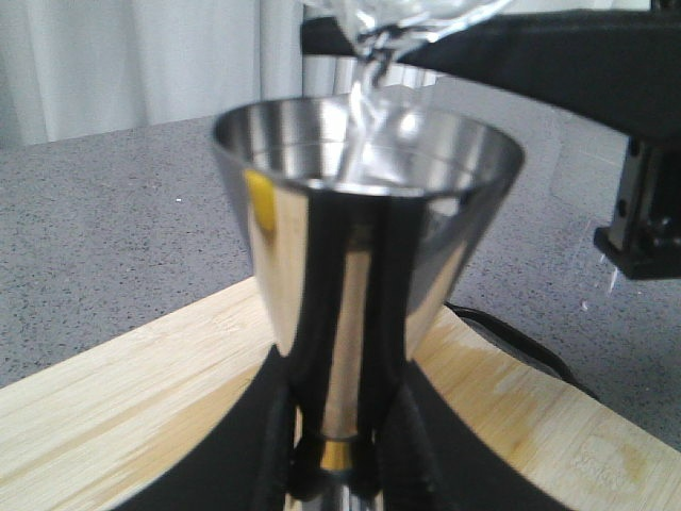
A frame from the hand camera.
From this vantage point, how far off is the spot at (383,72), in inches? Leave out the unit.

3.8

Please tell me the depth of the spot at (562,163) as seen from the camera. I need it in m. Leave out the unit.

0.607

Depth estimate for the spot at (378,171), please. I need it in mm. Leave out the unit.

104

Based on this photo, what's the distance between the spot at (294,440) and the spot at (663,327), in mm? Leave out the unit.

368

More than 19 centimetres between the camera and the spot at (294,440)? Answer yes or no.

No

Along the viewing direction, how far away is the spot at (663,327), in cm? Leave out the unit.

36.4

